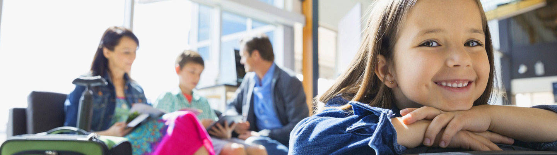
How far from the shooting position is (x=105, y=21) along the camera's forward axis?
3.01 meters

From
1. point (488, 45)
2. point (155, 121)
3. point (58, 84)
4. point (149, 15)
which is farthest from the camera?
point (149, 15)

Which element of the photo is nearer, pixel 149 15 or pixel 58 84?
pixel 58 84

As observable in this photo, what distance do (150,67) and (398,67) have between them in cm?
295

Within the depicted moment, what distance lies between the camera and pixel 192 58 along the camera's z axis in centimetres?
274

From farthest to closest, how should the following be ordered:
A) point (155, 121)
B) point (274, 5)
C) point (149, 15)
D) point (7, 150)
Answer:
point (274, 5) > point (149, 15) > point (155, 121) > point (7, 150)

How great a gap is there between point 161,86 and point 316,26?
2571 millimetres

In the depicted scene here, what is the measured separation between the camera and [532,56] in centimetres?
401

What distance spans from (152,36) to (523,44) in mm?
3840

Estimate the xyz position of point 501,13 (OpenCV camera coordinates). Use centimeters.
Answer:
(247, -71, 419)

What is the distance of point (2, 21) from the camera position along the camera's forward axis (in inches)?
99.0

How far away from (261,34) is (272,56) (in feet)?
0.67

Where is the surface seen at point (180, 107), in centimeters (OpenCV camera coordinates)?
(-66, 20, 255)

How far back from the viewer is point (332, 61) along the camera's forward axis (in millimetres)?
5441

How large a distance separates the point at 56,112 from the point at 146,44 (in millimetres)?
1565

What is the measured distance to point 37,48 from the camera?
2770 mm

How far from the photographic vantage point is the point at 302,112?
2.58 meters

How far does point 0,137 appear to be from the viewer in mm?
3078

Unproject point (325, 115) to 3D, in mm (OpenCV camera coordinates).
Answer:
(82, 66, 659)

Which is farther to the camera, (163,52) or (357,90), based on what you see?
(163,52)

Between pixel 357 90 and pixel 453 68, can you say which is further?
pixel 357 90

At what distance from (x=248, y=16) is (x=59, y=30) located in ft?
7.80

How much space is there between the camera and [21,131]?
179 cm
